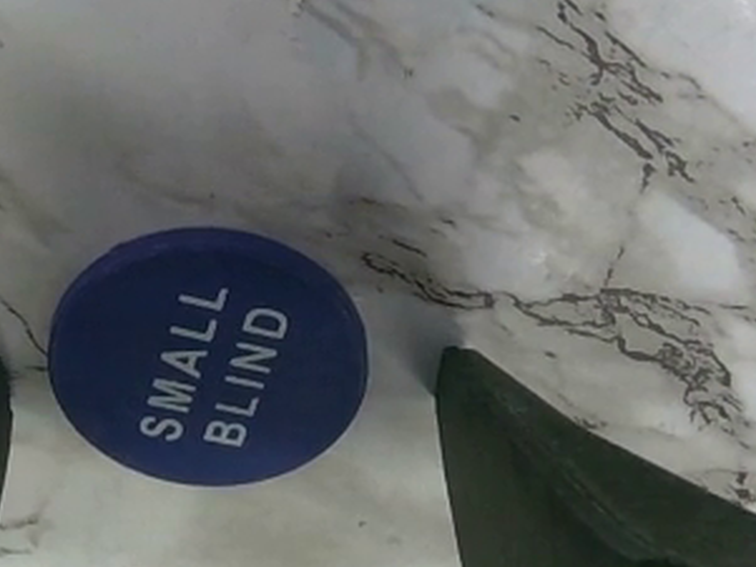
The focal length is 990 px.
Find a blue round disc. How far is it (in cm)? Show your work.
Position in the image: (209, 352)
Endpoints: (51, 357), (365, 357)
Apparent size = 365 - 51 = 314 px
Physical size ≈ 4.6 cm
Distance from the camera = focal length × physical size / apparent size = 990 × 4.6 / 314 = 14.5 cm
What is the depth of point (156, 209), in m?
0.136
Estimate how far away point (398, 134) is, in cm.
12.9
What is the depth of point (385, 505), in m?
0.167
